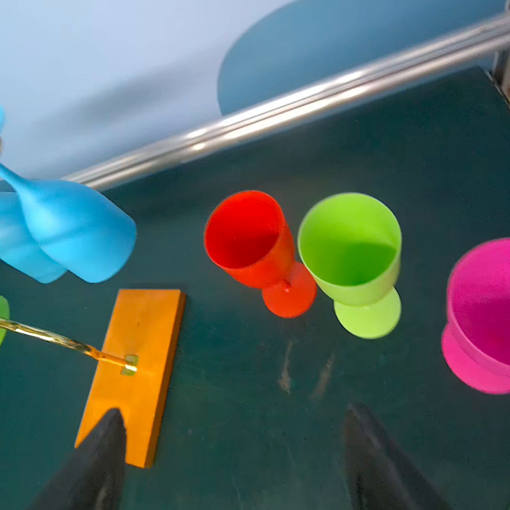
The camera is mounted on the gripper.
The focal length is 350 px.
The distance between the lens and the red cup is 40.4 cm.
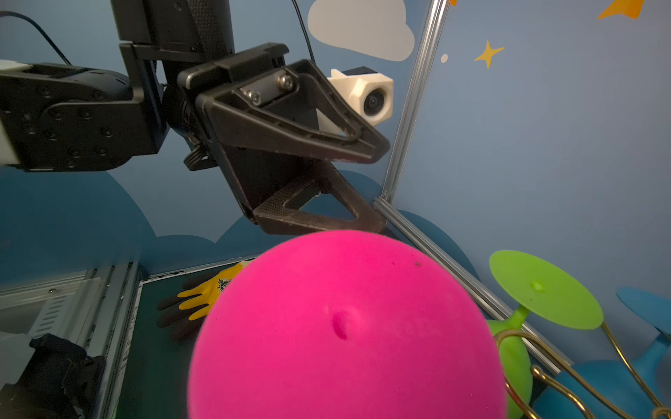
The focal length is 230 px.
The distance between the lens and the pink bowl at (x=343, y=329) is 6.0 cm.
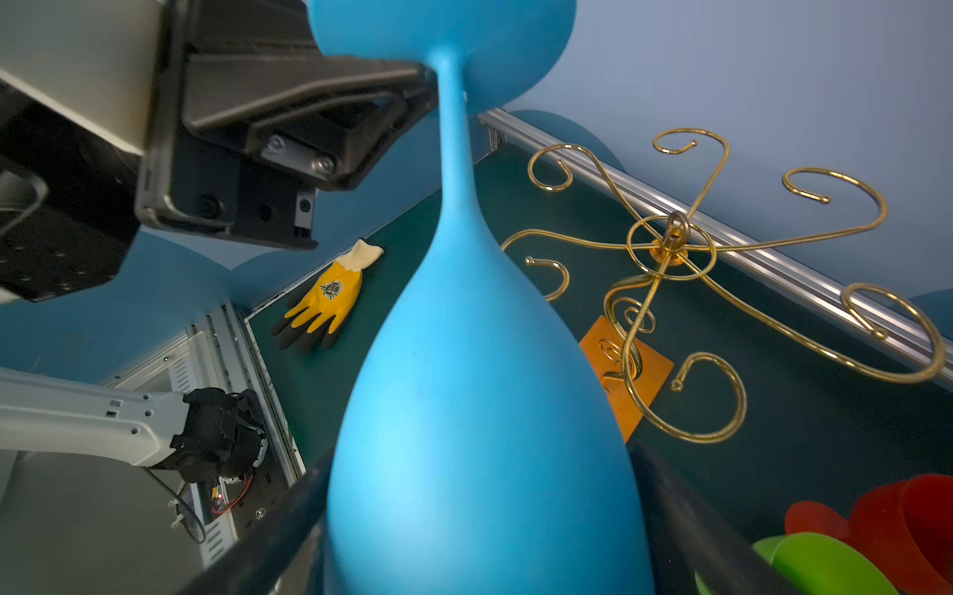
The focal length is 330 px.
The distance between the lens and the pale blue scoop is 6.1 cm.
